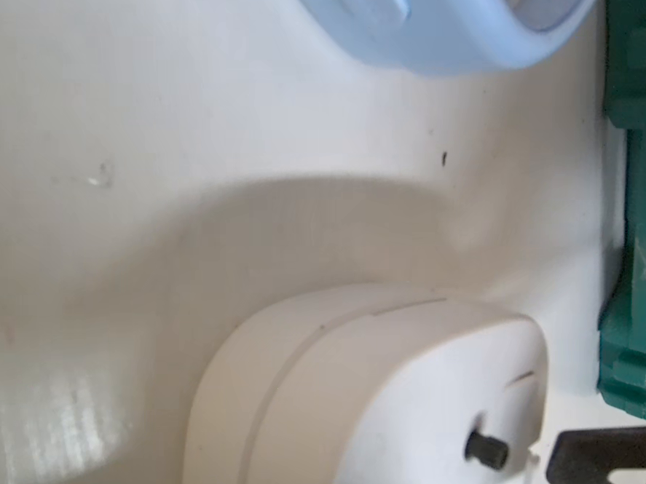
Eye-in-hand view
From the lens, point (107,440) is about 81 mm away.
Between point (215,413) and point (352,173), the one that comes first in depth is point (215,413).
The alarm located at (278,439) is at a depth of 76 mm.
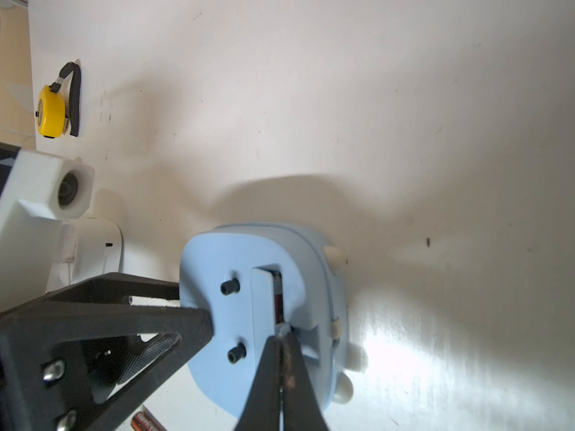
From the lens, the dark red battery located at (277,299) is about 110 mm away.
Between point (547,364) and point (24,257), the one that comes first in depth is point (547,364).
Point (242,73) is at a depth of 151 mm.
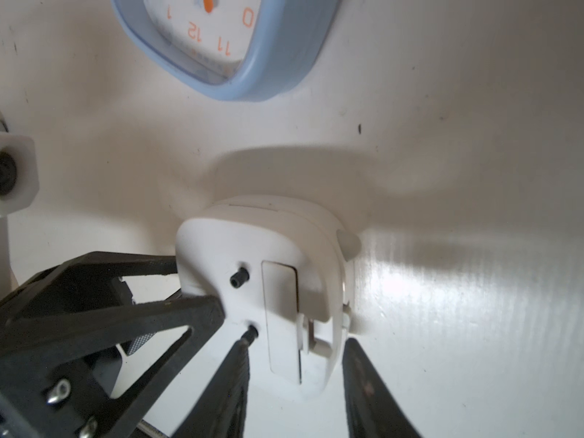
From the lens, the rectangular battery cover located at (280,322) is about 110 mm away.
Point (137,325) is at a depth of 104 mm.
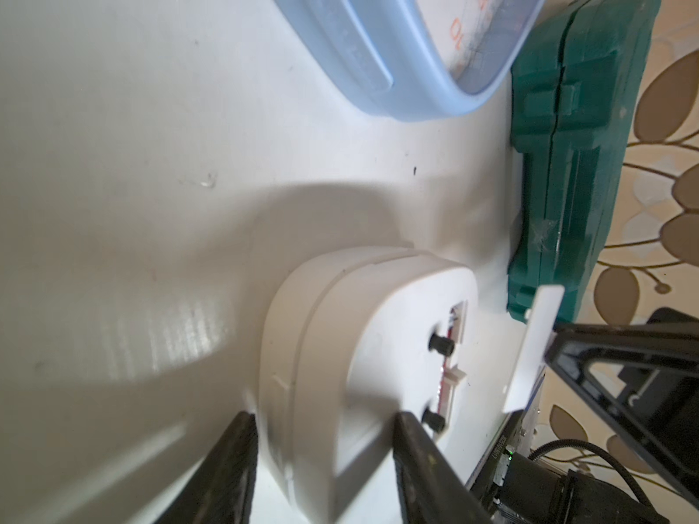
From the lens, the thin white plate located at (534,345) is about 158 mm away.
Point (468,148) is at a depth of 183 mm.
